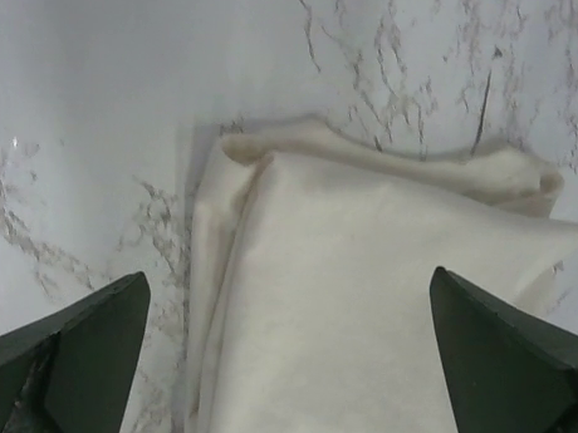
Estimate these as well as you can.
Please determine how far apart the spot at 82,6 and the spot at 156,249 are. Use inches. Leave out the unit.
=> 4.3
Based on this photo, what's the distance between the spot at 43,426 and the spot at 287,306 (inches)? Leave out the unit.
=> 6.9
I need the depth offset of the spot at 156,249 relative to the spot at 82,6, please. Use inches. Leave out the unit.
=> 2.0
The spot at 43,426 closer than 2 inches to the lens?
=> No
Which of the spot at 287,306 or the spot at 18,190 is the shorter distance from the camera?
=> spot at 18,190
